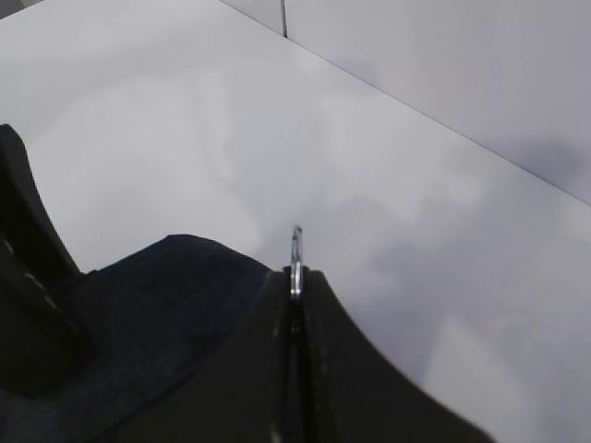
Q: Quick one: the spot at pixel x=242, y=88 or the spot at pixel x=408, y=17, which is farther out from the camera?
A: The spot at pixel x=242, y=88.
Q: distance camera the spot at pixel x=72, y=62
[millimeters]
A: 517 mm.
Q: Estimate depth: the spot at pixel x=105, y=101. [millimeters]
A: 470 mm.
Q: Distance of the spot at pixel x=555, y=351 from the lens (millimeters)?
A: 296 mm.
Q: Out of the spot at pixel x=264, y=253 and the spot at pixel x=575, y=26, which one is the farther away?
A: The spot at pixel x=264, y=253.
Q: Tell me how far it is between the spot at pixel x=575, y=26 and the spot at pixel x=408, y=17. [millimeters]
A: 132 mm.
